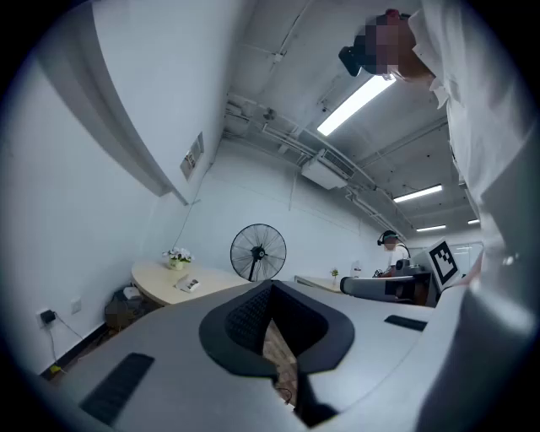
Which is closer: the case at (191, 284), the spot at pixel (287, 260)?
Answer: the case at (191, 284)
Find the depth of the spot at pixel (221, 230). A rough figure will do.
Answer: 2.1 m
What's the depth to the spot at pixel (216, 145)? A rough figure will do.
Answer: 2.2 m
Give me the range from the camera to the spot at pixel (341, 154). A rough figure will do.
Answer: 2.0 m
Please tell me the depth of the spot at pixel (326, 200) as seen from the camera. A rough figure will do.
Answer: 3.1 m
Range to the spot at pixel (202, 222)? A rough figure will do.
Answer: 2.0 m
